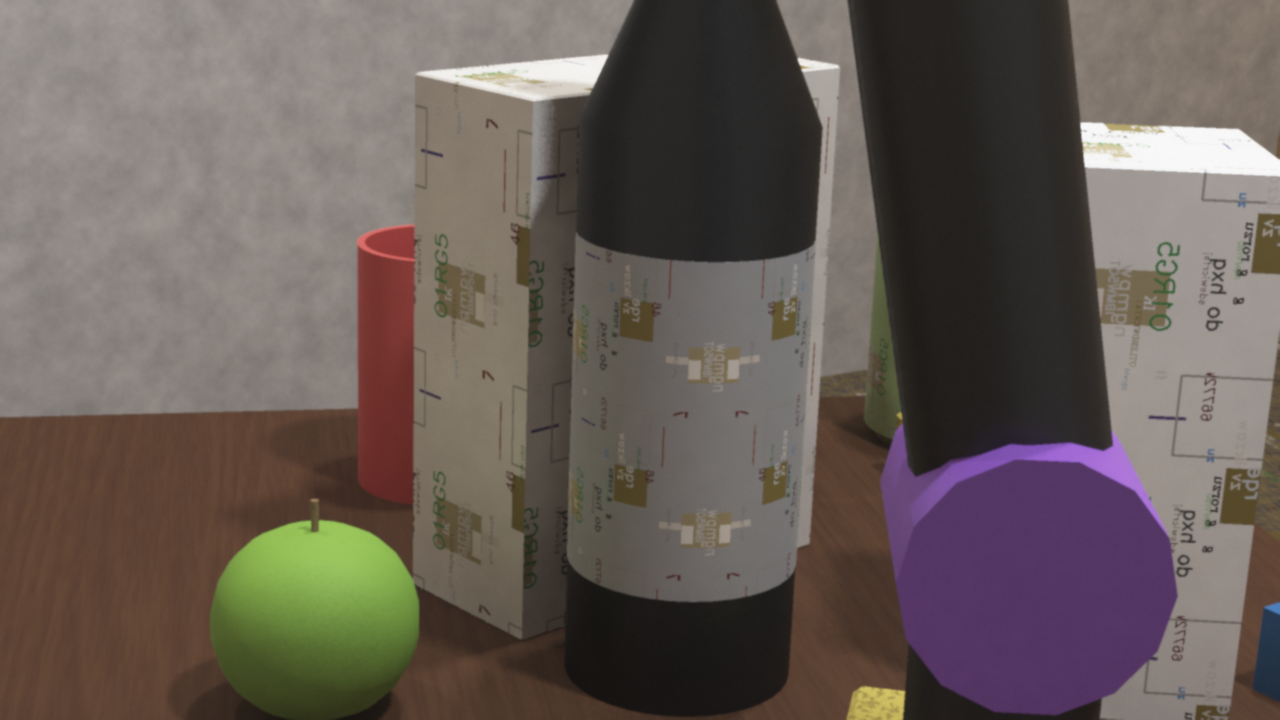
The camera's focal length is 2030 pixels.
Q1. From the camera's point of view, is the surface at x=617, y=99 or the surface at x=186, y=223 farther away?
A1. The surface at x=186, y=223

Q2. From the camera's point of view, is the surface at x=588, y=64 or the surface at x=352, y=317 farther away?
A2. The surface at x=352, y=317

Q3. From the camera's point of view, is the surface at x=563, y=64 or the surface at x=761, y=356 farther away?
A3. The surface at x=563, y=64

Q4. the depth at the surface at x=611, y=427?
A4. 0.631 m

